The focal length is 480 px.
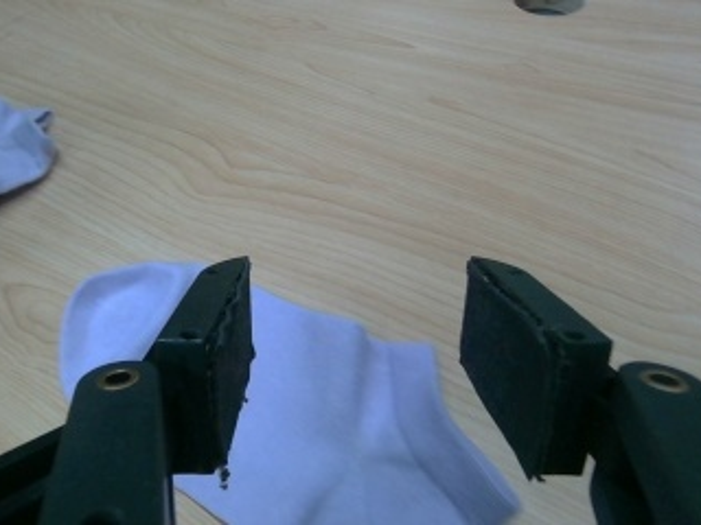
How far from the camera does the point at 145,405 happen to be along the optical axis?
2.39 inches

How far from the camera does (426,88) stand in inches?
11.82

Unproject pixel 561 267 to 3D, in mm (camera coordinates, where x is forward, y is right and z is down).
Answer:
(211, 90, 2)

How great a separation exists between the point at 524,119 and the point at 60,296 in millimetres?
260

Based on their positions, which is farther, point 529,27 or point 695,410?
point 529,27

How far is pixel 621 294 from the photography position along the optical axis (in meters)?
0.20

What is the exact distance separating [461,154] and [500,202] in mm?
39

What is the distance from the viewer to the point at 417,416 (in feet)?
0.54

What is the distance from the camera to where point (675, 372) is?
7.1 cm

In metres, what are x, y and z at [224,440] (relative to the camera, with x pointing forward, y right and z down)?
(0.076, -0.020, 0.029)

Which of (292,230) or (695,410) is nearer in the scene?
(695,410)

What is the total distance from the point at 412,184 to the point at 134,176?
15.4cm

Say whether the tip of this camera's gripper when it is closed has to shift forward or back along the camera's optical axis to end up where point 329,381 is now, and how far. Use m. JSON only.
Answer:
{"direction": "forward", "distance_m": 0.063}

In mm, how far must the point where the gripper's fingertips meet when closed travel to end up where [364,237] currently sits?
114

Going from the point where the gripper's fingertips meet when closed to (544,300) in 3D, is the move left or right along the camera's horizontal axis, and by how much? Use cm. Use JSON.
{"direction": "right", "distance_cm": 3.2}

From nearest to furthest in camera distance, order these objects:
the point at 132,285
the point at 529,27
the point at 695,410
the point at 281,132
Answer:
1. the point at 695,410
2. the point at 132,285
3. the point at 281,132
4. the point at 529,27

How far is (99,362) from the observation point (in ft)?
0.60

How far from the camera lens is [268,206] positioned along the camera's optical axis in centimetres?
24.1

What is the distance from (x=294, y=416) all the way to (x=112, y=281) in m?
0.10

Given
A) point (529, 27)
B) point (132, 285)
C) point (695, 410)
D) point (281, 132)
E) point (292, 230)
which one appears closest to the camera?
point (695, 410)

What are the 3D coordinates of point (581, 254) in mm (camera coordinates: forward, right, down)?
(215, 101, -3)

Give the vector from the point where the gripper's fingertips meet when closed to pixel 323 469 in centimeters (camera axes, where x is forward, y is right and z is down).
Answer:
(4.4, -1.0, 6.2)

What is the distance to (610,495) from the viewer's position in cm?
6.8

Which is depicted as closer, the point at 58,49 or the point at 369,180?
the point at 369,180

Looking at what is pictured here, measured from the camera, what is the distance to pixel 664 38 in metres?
0.33

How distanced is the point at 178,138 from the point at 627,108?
0.26 m

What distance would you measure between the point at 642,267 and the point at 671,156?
0.08 m
